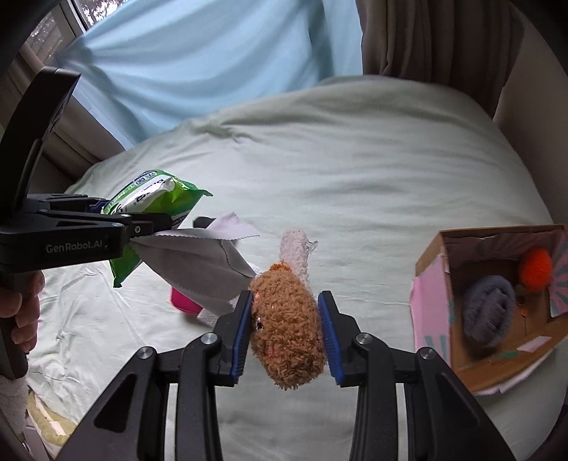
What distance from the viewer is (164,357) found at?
6.5 cm

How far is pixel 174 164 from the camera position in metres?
0.478

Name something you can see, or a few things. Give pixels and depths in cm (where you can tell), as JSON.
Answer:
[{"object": "grey cloth", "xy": [199, 262], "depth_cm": 15.4}, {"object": "open cardboard box", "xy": [497, 369]}, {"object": "brown fuzzy sock", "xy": [288, 319], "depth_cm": 9.4}]

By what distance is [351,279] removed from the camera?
273mm

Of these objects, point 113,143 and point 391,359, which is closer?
point 391,359

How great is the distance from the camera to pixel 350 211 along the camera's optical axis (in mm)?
314

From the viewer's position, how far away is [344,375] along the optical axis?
0.060 m

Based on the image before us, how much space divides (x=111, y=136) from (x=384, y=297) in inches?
47.50

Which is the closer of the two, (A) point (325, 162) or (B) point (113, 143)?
(A) point (325, 162)

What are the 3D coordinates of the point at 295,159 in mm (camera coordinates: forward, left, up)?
(385, -21, 154)

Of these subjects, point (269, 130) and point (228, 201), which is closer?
point (228, 201)

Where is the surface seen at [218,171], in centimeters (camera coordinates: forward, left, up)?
(42.0, 13.7, 14.7)

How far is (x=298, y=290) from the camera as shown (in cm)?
10.5

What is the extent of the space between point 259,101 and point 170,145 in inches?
11.45

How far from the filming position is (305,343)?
0.089 metres

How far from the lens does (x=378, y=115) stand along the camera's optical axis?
38.4 centimetres

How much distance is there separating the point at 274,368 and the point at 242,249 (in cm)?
25.4

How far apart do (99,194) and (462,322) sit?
99.6 cm
